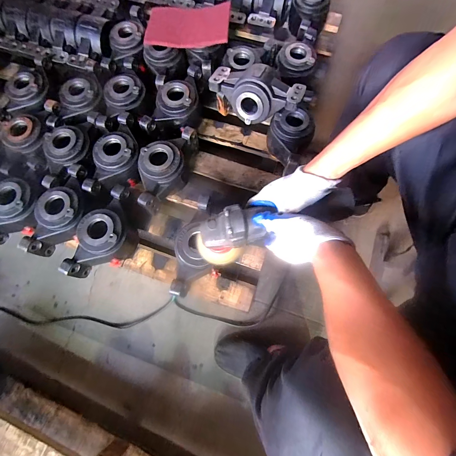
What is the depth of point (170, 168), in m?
0.61
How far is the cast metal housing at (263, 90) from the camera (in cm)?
65.9
